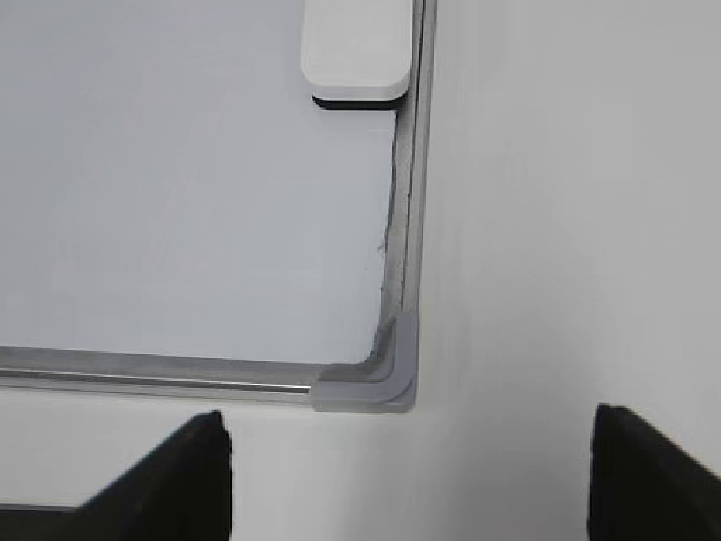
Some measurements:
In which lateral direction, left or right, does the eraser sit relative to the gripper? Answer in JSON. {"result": "left"}
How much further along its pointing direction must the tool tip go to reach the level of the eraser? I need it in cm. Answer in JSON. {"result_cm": 30.4}
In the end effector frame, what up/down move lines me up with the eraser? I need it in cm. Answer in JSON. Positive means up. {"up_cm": 4.7}
